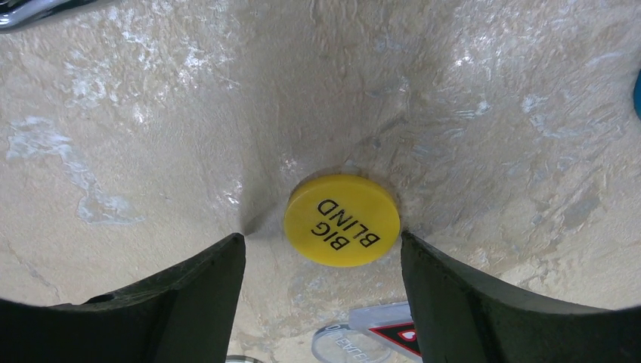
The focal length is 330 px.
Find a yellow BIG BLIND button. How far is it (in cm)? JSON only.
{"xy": [341, 215], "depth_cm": 13.8}
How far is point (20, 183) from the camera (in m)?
0.143
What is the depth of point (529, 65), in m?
0.102
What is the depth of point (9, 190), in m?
0.147
